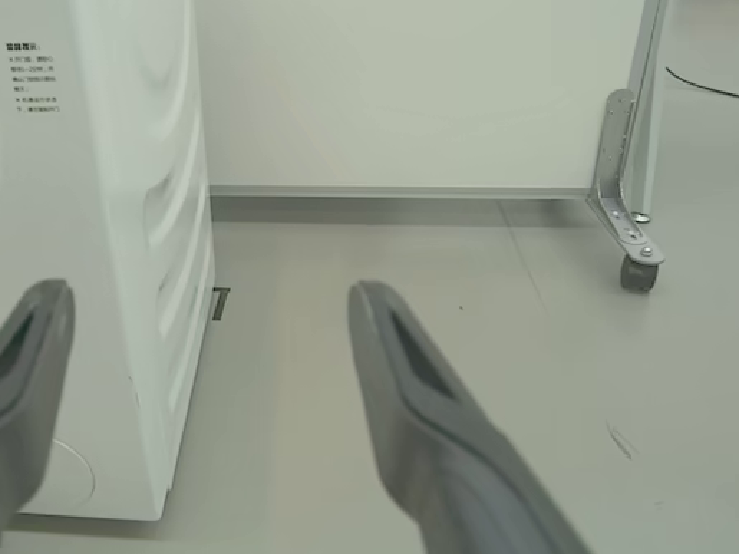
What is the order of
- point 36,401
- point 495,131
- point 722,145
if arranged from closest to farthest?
1. point 36,401
2. point 495,131
3. point 722,145

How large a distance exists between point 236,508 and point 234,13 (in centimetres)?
61.4

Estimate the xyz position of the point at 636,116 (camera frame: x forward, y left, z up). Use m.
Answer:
(1.035, -0.342, 0.212)

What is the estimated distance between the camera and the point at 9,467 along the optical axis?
0.237 feet

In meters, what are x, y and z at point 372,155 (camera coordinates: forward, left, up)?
(1.042, -0.003, 0.173)

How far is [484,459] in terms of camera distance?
82 millimetres

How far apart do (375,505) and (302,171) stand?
20.85 inches

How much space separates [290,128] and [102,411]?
0.589 meters

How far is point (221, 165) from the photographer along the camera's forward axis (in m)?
1.032

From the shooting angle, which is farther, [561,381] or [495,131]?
[495,131]

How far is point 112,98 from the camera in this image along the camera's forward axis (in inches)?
16.61

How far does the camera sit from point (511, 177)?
107.7cm

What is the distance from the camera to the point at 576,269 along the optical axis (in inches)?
41.35

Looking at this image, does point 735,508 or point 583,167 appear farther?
point 583,167

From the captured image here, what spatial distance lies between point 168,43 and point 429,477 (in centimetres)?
60.2

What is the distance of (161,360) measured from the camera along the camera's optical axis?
0.571 metres

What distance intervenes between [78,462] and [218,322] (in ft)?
1.130

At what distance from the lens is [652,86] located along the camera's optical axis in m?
1.011

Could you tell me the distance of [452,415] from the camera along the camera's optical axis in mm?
87

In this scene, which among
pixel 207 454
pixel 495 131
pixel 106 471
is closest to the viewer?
pixel 106 471

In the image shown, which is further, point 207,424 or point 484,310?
point 484,310

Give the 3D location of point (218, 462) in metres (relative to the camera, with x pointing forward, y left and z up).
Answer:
(0.686, 0.144, -0.182)

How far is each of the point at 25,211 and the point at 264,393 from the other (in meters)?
0.410
